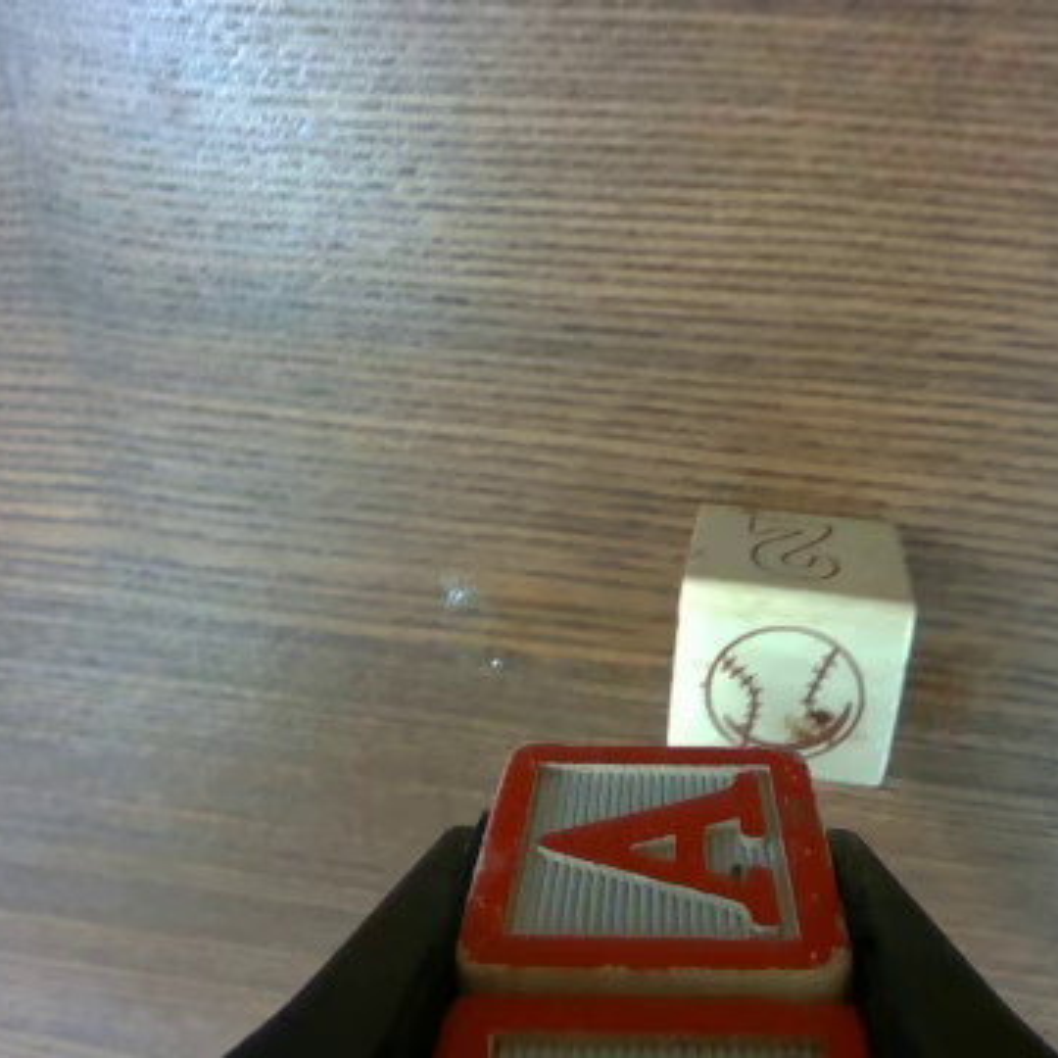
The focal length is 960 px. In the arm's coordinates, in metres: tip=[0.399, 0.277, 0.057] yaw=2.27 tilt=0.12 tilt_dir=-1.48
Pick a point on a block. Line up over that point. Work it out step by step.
Block: at (794, 642)
Spot straight below the gripper: (684, 701)
Gap right in the image ~ 0.014 m
Gap up in the image ~ 0.009 m
Image right, in the arm's axes = (cos(yaw), sin(yaw)) = (cos(2.27), sin(2.27)) = (-0.644, 0.765)
Image up, in the arm's axes = (-sin(yaw), cos(yaw)) = (-0.765, -0.644)
Move = gap right * image right + gap up * image up = 0.014 * (-0.644, 0.765) + 0.009 * (-0.765, -0.644) = (-0.016, 0.005) m
New position = tip + move = (0.399, 0.277) + (-0.016, 0.005) = (0.383, 0.282) m
Length of the move = sqrt((-0.016)**2 + 0.005**2) = 0.017 m
Lined up before moving (within 0.02 m)? 0.017 < 0.02, so yes
